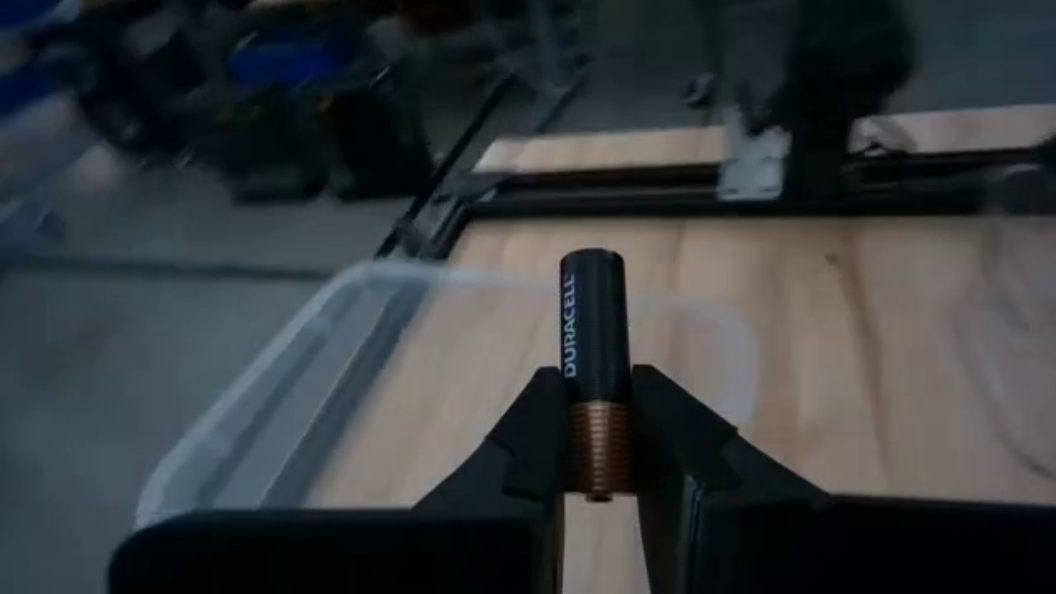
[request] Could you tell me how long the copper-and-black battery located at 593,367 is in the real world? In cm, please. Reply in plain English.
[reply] Tip to tip, the copper-and-black battery located at 593,367 measures about 5.0 centimeters.
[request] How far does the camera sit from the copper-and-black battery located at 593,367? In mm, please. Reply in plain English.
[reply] The copper-and-black battery located at 593,367 lies at roughly 99 millimeters from the camera.
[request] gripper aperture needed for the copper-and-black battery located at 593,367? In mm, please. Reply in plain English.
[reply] The copper-and-black battery located at 593,367 measures 12 millimeters across.
